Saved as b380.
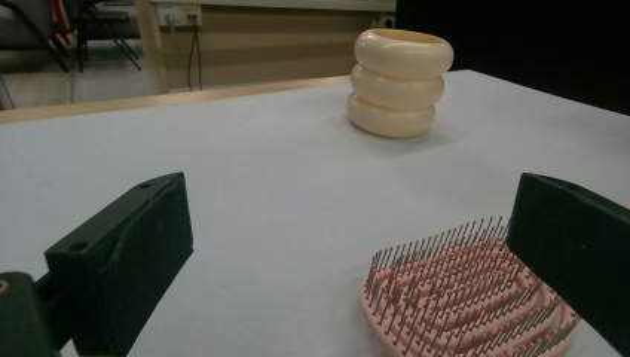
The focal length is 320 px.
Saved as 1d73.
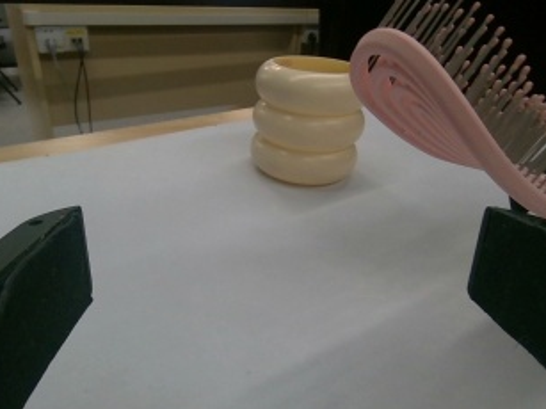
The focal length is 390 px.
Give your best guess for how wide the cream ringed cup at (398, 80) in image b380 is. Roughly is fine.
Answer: ~0.10 m
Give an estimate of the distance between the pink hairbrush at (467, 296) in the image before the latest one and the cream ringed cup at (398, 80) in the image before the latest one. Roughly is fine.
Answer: ~0.22 m
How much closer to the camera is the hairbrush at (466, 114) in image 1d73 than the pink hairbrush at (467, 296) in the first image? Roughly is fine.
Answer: 0.05 m
